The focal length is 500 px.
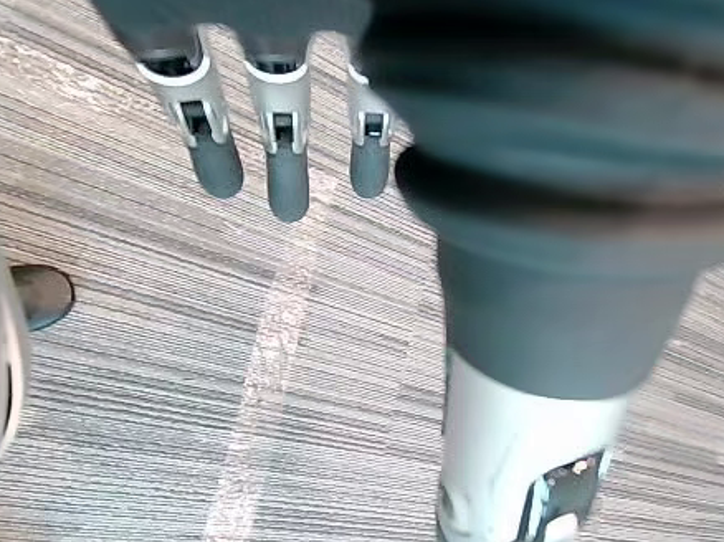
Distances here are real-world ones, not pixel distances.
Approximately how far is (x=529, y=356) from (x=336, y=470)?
0.608 m

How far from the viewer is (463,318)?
80 millimetres

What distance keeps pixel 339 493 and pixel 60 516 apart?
0.307m

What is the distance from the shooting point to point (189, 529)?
21.79 inches

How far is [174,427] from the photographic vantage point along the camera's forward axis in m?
0.555

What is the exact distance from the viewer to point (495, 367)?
82 millimetres

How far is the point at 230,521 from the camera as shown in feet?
1.880

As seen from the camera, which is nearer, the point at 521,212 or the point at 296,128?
the point at 521,212

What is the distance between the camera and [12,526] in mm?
484

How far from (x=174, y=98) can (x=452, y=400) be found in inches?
3.98

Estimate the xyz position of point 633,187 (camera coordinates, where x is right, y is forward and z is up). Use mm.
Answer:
(34, 63, 11)

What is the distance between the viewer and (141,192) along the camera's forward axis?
0.557m

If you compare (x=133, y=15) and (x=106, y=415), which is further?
(x=106, y=415)

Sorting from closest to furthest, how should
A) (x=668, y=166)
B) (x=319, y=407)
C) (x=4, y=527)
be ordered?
1. (x=668, y=166)
2. (x=4, y=527)
3. (x=319, y=407)

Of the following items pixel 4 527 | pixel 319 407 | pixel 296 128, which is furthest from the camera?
pixel 319 407

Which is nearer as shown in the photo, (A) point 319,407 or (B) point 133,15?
(B) point 133,15

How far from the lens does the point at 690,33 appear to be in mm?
59

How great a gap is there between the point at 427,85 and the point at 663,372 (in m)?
1.040

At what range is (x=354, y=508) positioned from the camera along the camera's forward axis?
64.0 cm

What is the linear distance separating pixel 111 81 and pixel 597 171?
603mm

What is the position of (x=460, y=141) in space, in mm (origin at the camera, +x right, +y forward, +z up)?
(12, 62, 16)

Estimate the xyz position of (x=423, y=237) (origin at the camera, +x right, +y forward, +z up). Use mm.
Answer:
(88, 710, 49)

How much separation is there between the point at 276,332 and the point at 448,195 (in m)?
0.563
